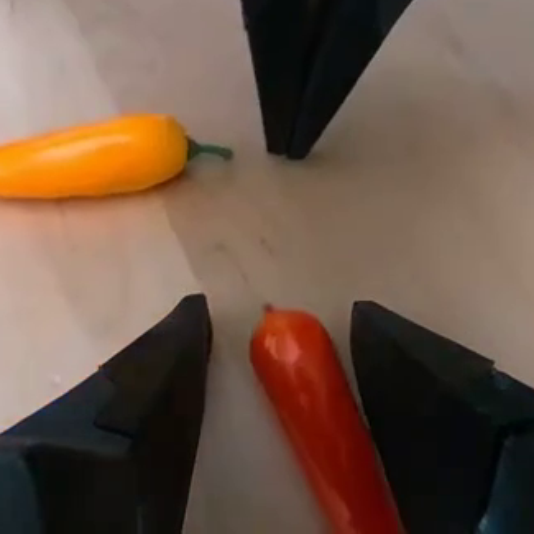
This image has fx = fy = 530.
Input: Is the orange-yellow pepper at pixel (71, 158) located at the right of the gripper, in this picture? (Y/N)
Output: N
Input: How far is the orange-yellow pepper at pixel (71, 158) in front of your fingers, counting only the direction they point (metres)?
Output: ~0.015 metres
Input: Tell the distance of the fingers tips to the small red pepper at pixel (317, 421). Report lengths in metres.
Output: ~0.020 metres
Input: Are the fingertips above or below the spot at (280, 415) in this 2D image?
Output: above
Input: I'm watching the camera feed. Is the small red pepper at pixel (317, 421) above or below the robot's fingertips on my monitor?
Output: below
